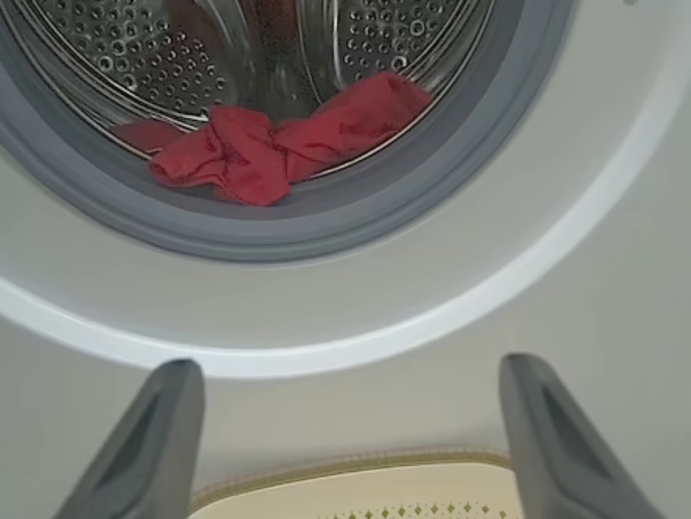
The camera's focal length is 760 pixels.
- What distance is the spot at pixel (643, 11) from the camera at, in inches?
- 15.8 inches
- What distance is the spot at pixel (458, 115) from the camera at, in inches?
- 17.0 inches
- What distance is the spot at pixel (423, 201) from the camera at, in inches?
- 17.9 inches
- What distance is the spot at pixel (280, 389) from the camera at, in inches?
- 20.0 inches
- What distance is the spot at pixel (458, 241) from the camera at, in inches?
- 18.6 inches
- What distance is the spot at pixel (87, 229) from the camera at, in inches?
- 17.4 inches
